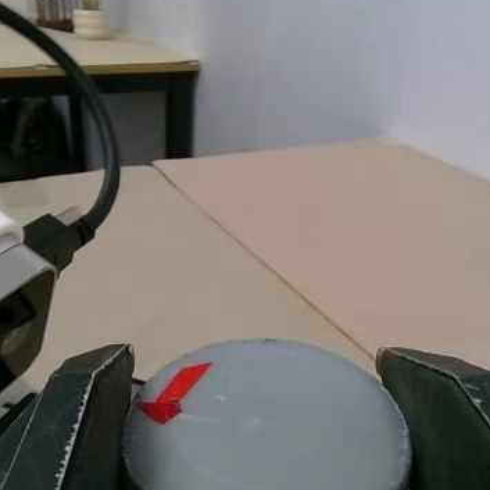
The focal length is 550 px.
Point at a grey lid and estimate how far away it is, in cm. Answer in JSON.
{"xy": [264, 454], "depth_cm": 8.0}
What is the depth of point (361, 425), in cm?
8.5
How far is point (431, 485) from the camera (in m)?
0.082
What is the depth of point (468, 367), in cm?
8.3
